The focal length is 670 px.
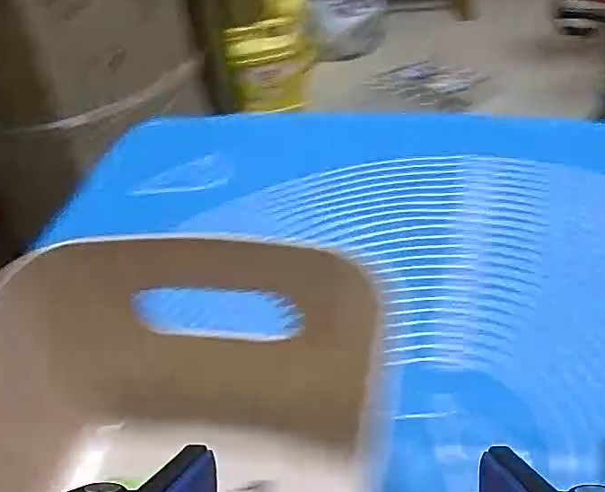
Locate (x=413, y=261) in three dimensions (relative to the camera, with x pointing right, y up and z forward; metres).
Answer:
(0.073, -0.010, 0.439)

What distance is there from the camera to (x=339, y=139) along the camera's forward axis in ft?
1.883

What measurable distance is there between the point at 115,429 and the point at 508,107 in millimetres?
1287

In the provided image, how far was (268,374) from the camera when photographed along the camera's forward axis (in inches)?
13.15

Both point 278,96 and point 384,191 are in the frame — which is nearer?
point 384,191

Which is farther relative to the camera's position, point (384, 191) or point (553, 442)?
point (384, 191)

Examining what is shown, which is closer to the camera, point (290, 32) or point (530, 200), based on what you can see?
point (530, 200)

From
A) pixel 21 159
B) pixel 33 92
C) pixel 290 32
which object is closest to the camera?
pixel 33 92

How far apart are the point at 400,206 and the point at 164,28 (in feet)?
2.671

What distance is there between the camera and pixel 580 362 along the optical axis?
350mm

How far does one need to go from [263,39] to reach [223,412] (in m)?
1.236

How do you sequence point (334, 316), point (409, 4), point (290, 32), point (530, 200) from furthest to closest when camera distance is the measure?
point (409, 4)
point (290, 32)
point (530, 200)
point (334, 316)

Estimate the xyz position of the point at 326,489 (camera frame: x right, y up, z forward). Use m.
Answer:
(0.011, -0.121, 0.320)

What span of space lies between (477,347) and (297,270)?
0.140m

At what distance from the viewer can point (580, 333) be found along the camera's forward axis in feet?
1.196

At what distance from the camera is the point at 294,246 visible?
0.930ft

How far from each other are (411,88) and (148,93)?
2.220ft

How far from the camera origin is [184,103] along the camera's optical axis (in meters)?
1.234

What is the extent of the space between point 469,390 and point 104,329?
199 millimetres

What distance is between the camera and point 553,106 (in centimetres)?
141.8

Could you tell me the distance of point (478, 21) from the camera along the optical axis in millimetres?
1837

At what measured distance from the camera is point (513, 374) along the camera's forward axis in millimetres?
353

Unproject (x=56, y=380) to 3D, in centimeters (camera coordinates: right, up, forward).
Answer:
(-13.4, -7.0, 34.4)
